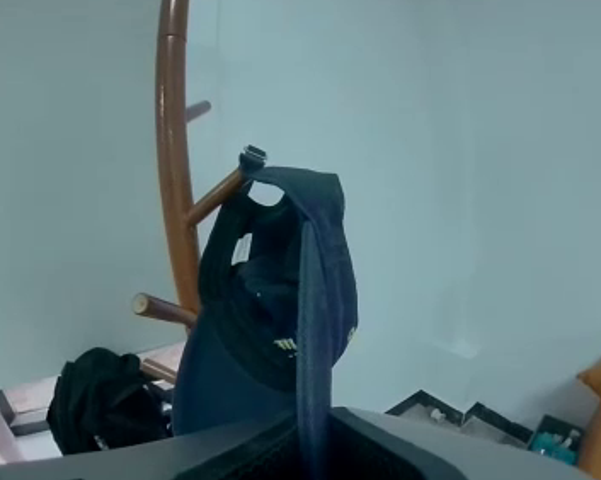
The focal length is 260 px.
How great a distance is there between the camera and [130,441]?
47.3 centimetres

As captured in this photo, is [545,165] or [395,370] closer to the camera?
[545,165]

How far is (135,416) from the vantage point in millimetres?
537

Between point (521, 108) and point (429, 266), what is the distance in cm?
75.7

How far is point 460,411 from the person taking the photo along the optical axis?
915 millimetres

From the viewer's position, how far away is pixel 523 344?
76.4 centimetres

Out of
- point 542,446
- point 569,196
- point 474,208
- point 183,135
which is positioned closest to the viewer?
point 183,135

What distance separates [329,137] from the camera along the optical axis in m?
0.777

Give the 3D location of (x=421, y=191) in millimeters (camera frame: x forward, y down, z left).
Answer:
(986, -210, -491)

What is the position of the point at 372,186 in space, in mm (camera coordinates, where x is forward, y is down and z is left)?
(863, -189, -243)

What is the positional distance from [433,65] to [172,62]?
1.250m

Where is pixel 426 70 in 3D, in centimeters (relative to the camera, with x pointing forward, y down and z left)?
(99.0, -78.7, -54.0)

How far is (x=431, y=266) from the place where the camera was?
1033 millimetres

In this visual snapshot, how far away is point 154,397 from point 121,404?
11.7 cm

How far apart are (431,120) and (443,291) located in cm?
79.2

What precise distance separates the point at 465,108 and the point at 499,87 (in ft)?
0.549

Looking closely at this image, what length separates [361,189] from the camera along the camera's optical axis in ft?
2.775

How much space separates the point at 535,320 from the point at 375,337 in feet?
2.185

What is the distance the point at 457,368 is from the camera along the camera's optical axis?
97.8 cm

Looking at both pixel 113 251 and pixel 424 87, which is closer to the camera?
pixel 113 251

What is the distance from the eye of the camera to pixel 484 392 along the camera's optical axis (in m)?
0.892

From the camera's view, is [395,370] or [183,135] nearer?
[183,135]

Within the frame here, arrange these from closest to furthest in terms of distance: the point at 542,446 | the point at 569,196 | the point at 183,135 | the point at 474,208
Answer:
the point at 183,135 < the point at 542,446 < the point at 569,196 < the point at 474,208
